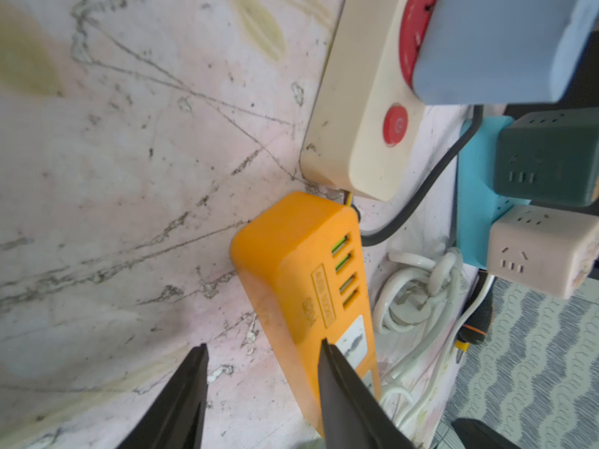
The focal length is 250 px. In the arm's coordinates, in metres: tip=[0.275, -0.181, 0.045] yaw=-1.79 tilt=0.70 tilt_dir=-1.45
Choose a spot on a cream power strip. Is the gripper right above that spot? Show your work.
Cream power strip: at (367, 114)
Spot straight below the gripper: (225, 321)
Gap right in the image ≈ 0.050 m
Gap up in the image ≈ 0.085 m
Image right, in the arm's axes = (cos(yaw), sin(yaw)) = (cos(-1.79), sin(-1.79)) = (-0.217, -0.976)
Image up, in the arm's axes = (-sin(yaw), cos(yaw)) = (0.976, -0.217)
Move = gap right × image right + gap up × image up = 0.050 × (-0.217, -0.976) + 0.085 × (0.976, -0.217) = (0.072, -0.067) m
Goal = tip + move = (0.275, -0.181) + (0.072, -0.067) = (0.347, -0.248) m
Length of the move = √(0.072² + (-0.067)²) = 0.098 m
Lined up (within 0.02 m)? 0.098 ≥ 0.02, so no
